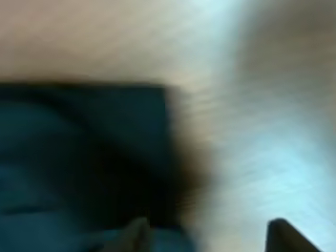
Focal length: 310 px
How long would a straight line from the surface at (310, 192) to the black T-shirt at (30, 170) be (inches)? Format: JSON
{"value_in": 7.6}
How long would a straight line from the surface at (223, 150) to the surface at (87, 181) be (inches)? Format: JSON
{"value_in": 3.8}
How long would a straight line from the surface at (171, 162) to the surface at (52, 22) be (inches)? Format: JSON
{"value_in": 4.9}
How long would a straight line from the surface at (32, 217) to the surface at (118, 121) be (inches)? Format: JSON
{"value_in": 3.6}
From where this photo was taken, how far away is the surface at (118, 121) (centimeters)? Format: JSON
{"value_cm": 22.2}
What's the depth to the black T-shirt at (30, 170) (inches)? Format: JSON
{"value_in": 8.8}
